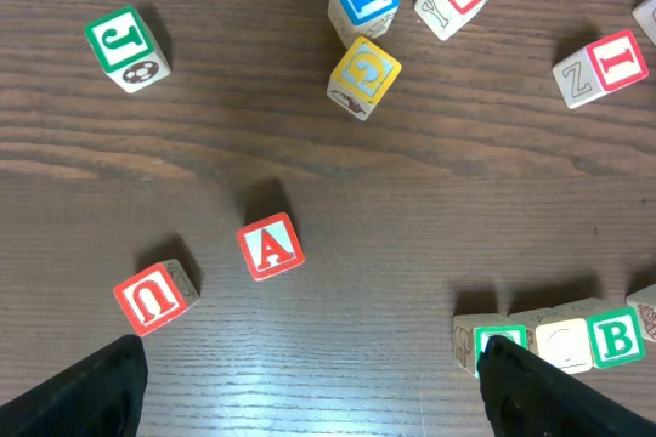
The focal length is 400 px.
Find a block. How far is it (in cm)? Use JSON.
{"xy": [119, 37], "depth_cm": 21.3}
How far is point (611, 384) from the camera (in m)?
0.25
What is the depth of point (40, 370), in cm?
23.5
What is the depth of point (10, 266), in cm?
23.6
